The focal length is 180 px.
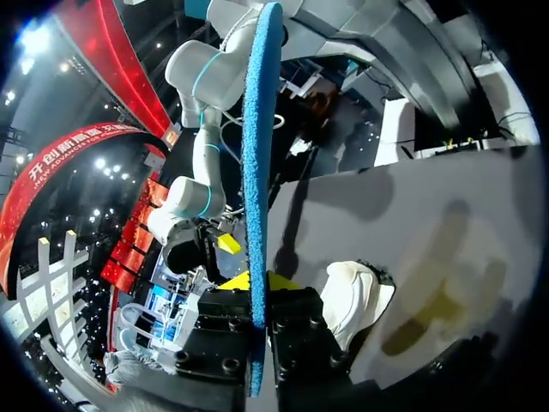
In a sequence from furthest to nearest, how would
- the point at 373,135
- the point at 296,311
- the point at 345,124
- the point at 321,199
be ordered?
the point at 345,124 → the point at 373,135 → the point at 321,199 → the point at 296,311

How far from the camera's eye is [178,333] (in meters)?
3.730

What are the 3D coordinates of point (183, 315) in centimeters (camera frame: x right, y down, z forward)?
(-241.9, 320.7, 411.8)

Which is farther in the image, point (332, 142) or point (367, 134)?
point (332, 142)

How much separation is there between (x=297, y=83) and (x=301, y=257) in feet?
17.674

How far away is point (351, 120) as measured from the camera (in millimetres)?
2220

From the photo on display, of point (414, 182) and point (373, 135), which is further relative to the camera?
point (373, 135)

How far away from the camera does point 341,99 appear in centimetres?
286.6

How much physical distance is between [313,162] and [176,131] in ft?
19.474

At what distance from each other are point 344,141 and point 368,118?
18.73 inches

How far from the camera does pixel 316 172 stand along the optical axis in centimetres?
252.1

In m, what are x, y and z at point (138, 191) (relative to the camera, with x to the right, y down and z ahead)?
(-5.122, -0.497, 5.930)

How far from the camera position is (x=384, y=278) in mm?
241

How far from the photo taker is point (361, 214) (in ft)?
1.280

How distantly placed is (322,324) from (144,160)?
25.615 feet

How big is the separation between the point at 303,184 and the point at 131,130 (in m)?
5.404

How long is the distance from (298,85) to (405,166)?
536.5 cm

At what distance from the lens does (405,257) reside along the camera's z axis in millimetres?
234

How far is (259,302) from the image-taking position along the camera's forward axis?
7.5 cm

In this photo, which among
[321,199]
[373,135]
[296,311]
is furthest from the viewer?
[373,135]

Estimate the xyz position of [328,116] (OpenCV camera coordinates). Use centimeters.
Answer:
(120.1, -170.8, 309.1)

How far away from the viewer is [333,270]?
239 mm

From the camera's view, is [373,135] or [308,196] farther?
[373,135]
